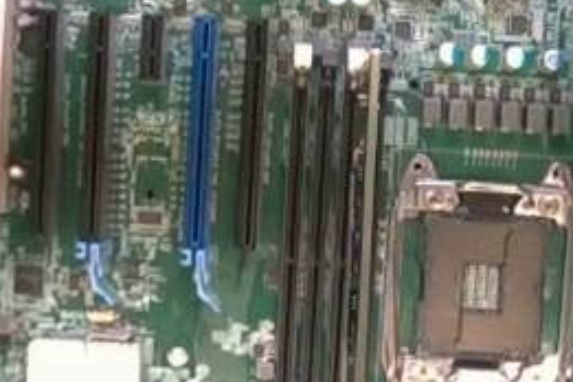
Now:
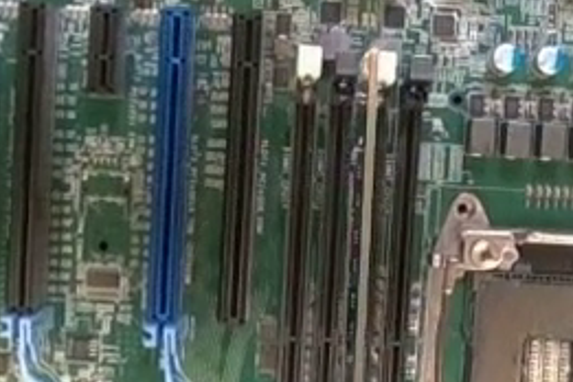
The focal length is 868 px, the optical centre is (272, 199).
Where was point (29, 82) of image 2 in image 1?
[97, 71]
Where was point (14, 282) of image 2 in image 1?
[85, 218]
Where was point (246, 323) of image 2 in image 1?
[257, 250]
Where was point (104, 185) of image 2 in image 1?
[150, 148]
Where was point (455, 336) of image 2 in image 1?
[412, 261]
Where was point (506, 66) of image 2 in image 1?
[448, 59]
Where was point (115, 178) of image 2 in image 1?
[158, 143]
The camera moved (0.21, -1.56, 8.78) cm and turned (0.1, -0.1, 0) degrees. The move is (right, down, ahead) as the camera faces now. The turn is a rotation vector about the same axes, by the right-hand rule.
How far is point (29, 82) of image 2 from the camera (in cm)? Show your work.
Same point in image 1: (97, 71)
Lens distortion: small
Corrected for the turn = (97, 71) rotated by (-0.1, 0.1, 0) degrees = (99, 73)
Parallax in x = 99 - 29 = 70 px
Pixels from centre = 99 - 272 = -173 px
Depth = (focal length * move right - pixels from centre * move ahead) / parallax = (868 * 0.21 - (-173) * 8.78) / 70 = (182.28 - (-1518.94)) / 70 = 1701.22 / 70 = 24.3 cm
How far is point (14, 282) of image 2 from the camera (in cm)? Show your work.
Same point in image 1: (85, 218)
Lens distortion: small
Corrected for the turn = (85, 218) rotated by (-0.1, 0.1, 0) degrees = (87, 220)
Parallax in x = 87 - 14 = 73 px
Pixels from centre = 87 - 272 = -185 px
Depth = (focal length * move right - pixels from centre * move ahead) / parallax = (868 * 0.21 - (-185) * 8.78) / 73 = (182.28 - (-1624.3)) / 73 = 1806.58 / 73 = 24.7 cm
